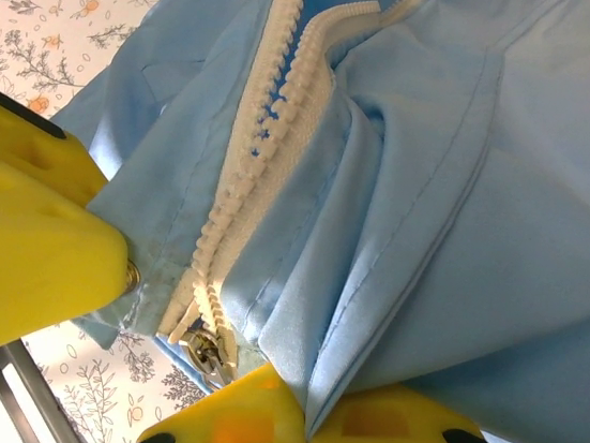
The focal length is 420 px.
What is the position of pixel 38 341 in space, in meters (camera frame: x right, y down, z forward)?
(-0.174, 0.081, 0.283)

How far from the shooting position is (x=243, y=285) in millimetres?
83

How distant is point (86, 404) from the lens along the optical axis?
0.261 meters

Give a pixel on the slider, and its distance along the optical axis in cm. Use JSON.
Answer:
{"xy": [206, 345], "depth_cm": 9.9}

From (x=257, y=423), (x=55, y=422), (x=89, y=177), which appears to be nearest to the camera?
(x=257, y=423)

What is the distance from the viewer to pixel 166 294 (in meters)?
0.090

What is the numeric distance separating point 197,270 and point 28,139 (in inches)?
1.89

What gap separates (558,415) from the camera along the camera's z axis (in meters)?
0.084

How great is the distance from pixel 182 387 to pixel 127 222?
7.64 inches

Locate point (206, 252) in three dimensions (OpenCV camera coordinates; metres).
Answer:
(-0.018, 0.006, 0.086)

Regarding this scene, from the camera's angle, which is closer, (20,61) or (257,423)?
(257,423)

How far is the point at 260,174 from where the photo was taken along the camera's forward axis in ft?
0.285

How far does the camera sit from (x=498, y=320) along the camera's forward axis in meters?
0.080

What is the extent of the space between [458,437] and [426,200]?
0.043m

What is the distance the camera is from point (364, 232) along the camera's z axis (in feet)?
0.263

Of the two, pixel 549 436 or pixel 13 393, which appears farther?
pixel 13 393

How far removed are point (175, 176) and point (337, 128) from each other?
0.122ft

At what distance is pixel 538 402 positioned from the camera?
0.084 meters
